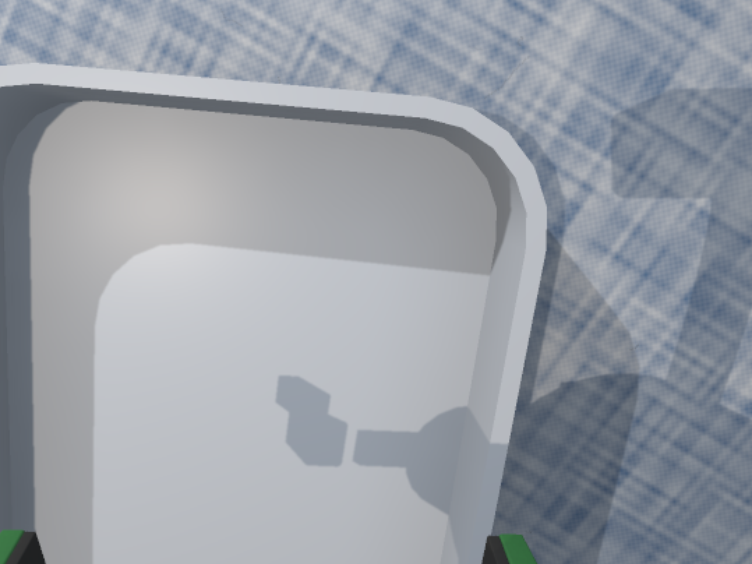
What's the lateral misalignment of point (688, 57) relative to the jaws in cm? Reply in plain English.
Something like 12.7 cm right.

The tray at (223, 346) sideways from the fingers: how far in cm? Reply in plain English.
Probably 2.3 cm left.

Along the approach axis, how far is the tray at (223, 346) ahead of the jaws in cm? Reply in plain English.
Roughly 9.7 cm ahead of the tips.

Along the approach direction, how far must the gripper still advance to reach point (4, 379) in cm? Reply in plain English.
About 9.8 cm, forward only.

